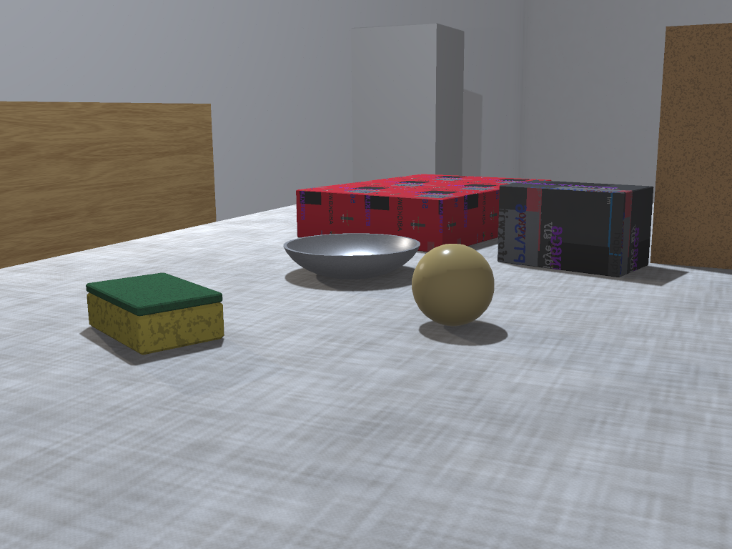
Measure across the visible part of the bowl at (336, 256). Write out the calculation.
Real span ≈ 10.8 cm
Edge pixels: (289, 256), (412, 256)
Span in pixels = 412 - 289 = 123 px
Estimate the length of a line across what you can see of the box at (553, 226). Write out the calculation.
Real span ≈ 14.0 cm
Edge pixels: (498, 224), (650, 232)
Span in pixels = sqrt((650 - 498)^2 + (232 - 224)^2) = 152 px
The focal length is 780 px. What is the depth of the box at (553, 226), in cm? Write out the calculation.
Distance from the camera = focal length * real span / span in pixels = 780 * 14.0 / 152 = 71.8 cm
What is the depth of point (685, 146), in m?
0.72
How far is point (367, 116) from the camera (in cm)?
367.1
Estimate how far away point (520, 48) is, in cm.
506.5
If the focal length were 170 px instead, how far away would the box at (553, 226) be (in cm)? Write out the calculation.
Distance from the camera = focal length * real span / span in pixels = 170 * 14.0 / 152 = 15.7 cm
